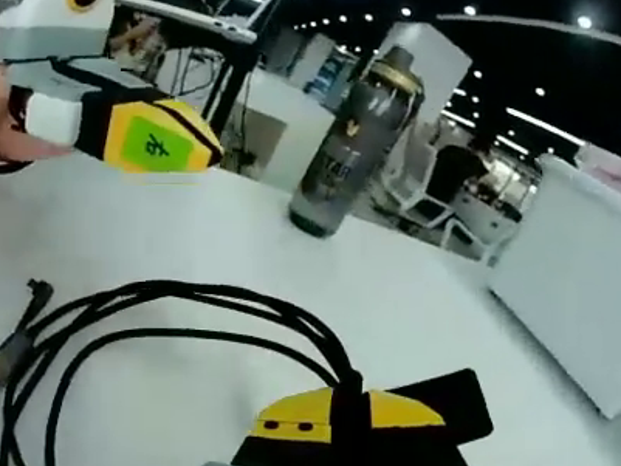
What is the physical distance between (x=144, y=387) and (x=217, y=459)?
51mm

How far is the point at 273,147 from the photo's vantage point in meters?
1.872

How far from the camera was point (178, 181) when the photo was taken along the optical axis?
0.346 metres

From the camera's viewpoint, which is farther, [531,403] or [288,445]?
[531,403]

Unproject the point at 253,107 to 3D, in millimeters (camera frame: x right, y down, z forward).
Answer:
(-348, -719, 1787)

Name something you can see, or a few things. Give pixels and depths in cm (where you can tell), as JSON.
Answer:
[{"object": "black Velcro strap", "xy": [454, 403], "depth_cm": 9.8}, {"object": "white table", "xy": [499, 325], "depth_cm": 41.9}, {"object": "black coiled data cable", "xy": [127, 325]}]

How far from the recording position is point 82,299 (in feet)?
0.516

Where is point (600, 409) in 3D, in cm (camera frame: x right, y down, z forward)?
(40.2, 26.2, 27.9)

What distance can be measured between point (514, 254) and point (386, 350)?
1.234 ft

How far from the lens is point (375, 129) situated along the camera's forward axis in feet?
1.107

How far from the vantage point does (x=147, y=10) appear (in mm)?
335

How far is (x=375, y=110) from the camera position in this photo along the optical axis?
0.334m

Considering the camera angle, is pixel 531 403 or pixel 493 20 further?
pixel 493 20

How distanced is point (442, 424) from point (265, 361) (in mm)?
141

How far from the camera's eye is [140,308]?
7.15 inches

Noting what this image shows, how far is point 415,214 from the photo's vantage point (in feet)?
8.128

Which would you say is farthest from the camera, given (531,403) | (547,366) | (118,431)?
(547,366)

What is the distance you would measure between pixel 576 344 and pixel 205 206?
1.756 ft
